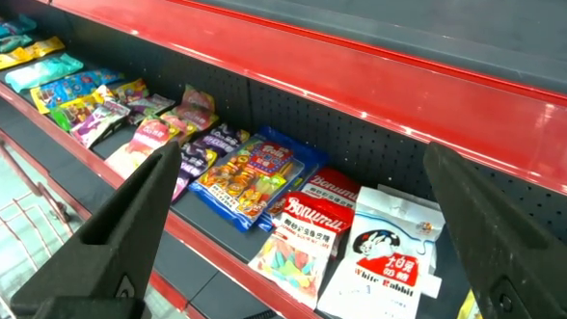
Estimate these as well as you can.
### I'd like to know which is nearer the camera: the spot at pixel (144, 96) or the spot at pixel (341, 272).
The spot at pixel (341, 272)

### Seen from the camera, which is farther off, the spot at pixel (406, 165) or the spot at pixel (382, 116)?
The spot at pixel (406, 165)

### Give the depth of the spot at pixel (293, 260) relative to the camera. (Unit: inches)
About 20.0 inches

